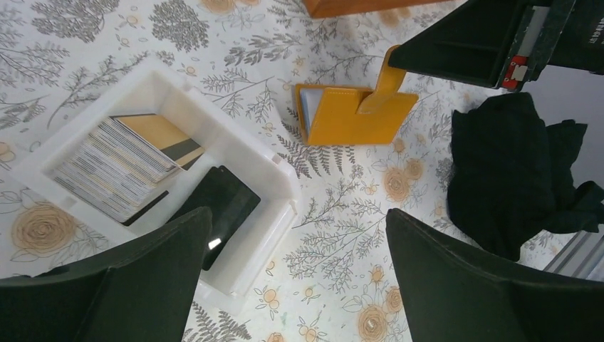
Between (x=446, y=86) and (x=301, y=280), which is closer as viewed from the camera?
(x=301, y=280)

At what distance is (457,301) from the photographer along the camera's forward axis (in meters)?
0.081

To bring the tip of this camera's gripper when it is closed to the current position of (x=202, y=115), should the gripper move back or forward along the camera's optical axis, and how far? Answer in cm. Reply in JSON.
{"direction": "forward", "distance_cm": 8.9}

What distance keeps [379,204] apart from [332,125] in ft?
0.428

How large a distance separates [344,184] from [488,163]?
233 millimetres

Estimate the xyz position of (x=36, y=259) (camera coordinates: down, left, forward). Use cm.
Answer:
(6.6, 20.5, 23.2)

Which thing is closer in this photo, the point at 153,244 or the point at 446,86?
the point at 153,244

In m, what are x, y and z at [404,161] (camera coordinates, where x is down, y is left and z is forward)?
(-0.017, -0.138, 0.416)

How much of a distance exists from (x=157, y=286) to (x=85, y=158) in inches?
5.79

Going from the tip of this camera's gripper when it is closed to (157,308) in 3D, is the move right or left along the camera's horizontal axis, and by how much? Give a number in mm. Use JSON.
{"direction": "left", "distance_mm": 43}

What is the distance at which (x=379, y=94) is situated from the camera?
268mm

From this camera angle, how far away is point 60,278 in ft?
0.210

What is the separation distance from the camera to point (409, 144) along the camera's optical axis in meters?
0.426

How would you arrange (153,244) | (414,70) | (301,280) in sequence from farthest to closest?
(301,280) > (414,70) > (153,244)

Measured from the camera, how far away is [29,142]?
24.6 centimetres

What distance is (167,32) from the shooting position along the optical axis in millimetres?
315

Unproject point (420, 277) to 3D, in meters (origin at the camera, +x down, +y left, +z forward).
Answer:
(0.036, -0.041, 0.106)

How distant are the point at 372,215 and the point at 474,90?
32.0cm

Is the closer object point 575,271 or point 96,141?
point 96,141

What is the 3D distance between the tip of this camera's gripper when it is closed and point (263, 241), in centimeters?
12.6

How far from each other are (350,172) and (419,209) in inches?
4.48

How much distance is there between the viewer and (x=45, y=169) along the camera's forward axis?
18.5cm

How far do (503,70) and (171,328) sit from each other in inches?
9.24

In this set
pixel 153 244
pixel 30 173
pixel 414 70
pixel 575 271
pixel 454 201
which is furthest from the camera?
pixel 575 271

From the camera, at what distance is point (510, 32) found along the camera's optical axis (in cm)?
19.7

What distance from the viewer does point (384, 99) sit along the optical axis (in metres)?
0.279

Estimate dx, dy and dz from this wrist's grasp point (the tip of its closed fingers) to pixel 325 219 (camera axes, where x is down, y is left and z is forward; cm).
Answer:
(3.2, -2.6, 19.6)
